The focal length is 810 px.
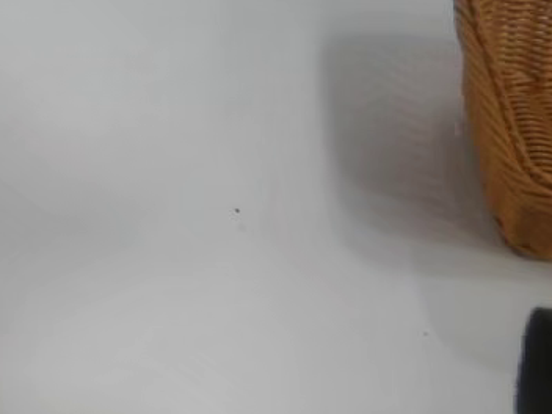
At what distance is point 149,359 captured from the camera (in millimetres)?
402

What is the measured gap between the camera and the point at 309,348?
0.41m

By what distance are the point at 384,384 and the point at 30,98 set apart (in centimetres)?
27.9

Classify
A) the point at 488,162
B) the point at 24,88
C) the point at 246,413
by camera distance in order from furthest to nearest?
the point at 24,88
the point at 488,162
the point at 246,413

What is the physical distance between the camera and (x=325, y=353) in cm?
41.4

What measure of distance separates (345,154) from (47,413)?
0.765 ft

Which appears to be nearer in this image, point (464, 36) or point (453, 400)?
point (453, 400)

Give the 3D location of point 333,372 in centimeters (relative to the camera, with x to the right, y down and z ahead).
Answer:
(2.9, 8.3, 40.8)

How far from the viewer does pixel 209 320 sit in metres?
0.42

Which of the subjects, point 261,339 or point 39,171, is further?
point 39,171

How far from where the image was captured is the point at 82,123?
1.630ft

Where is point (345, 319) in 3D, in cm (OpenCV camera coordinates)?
(3.7, 5.9, 42.9)

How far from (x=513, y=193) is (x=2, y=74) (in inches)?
12.73

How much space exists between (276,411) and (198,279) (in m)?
0.08

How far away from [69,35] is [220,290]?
226 millimetres

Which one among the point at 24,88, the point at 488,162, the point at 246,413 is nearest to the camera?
the point at 246,413

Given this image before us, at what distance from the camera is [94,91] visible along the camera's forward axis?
515 millimetres

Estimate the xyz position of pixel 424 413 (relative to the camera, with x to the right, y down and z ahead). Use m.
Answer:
(0.073, 0.101, 0.400)

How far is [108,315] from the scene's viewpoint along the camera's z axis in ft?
1.36

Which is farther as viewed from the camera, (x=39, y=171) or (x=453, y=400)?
(x=39, y=171)

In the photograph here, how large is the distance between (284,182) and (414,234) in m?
0.08

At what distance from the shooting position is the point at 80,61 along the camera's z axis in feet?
1.74

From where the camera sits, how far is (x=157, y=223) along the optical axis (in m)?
0.46
